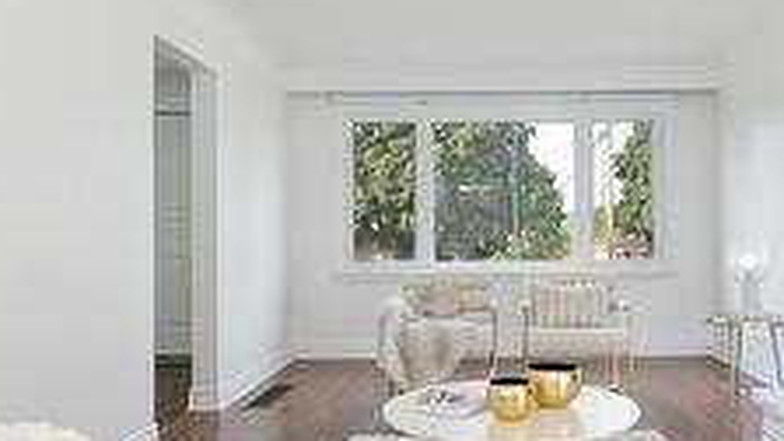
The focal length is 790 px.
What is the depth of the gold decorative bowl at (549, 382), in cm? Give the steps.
Opposite edges: (528, 384), (581, 384)
Real size ≈ 20.0 cm
Size in the image = 581 - 528 = 53 px
Depth = focal length × real size / size in the image = 790 × 20.0 / 53 = 298.1 cm
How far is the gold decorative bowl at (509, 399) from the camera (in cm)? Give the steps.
Opposite edges: (484, 403), (535, 403)
Real size ≈ 18.0 cm
Size in the image = 535 - 484 = 51 px
Depth = focal length × real size / size in the image = 790 × 18.0 / 51 = 278.8 cm
